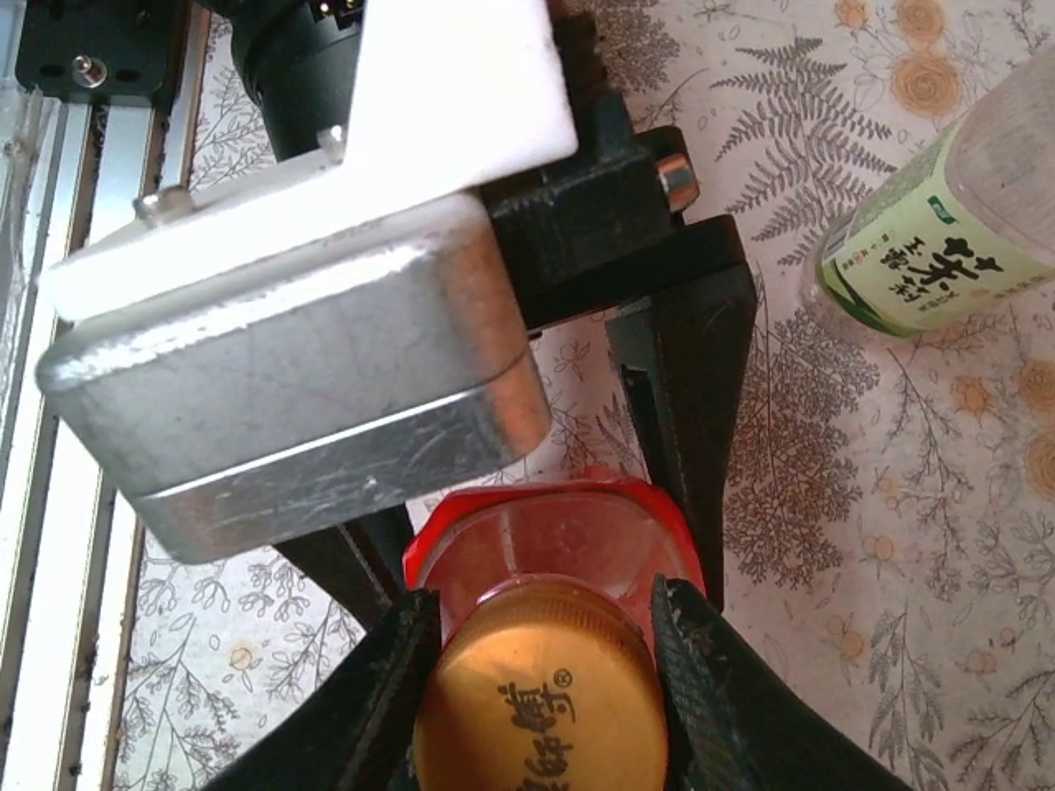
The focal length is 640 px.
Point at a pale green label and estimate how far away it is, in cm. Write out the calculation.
Position in the image: (910, 262)
Edges: (878, 190), (964, 313)
Apparent size = sqrt((964 - 878)^2 + (313 - 190)^2) = 150 px
True size ≈ 5.8 cm
Depth = focal length * true size / apparent size = 640 * 5.8 / 150 = 24.7 cm
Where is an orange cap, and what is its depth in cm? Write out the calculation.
Position in the image: (544, 696)
Edges: (427, 685), (658, 685)
Apparent size = 658 - 427 = 231 px
True size ≈ 2.9 cm
Depth = focal length * true size / apparent size = 640 * 2.9 / 231 = 8.0 cm
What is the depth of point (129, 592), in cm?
27.9
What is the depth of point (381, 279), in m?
0.075
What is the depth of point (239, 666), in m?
0.277
